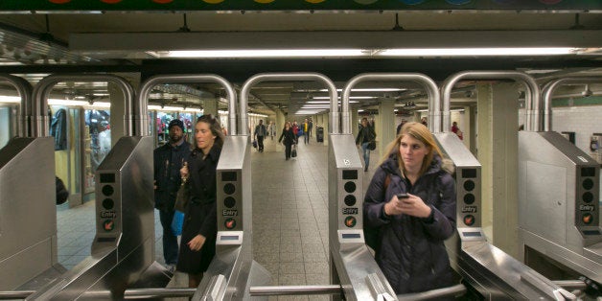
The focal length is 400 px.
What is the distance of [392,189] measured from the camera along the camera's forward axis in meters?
2.17

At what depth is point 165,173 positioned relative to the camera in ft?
12.8

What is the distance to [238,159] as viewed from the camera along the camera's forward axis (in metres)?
2.54

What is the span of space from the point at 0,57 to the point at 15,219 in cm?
167

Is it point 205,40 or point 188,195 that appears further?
point 188,195

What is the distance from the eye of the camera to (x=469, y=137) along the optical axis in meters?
14.4

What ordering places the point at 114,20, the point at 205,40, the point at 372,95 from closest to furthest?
the point at 205,40
the point at 114,20
the point at 372,95

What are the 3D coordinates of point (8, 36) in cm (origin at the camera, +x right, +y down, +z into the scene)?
(-192, -75, 263)

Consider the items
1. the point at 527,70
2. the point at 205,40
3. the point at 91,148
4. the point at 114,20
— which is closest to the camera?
the point at 205,40

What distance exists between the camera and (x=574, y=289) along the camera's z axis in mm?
2596

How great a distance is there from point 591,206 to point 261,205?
5.28m

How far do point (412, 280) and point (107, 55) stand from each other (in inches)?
93.0

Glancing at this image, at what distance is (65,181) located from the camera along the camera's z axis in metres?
7.65

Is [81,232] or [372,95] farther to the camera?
[372,95]

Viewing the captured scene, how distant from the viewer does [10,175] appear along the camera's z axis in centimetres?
255

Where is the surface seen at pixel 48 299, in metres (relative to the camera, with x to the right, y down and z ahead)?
(-1.24, 0.73, 1.97)

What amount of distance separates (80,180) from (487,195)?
732cm

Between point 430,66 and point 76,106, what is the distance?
7.03 m

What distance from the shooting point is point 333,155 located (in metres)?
2.63

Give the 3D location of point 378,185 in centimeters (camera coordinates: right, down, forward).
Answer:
(43, 20, 223)

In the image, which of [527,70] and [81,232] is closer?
[527,70]

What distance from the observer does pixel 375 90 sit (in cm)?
588

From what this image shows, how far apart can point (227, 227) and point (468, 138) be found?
44.2ft
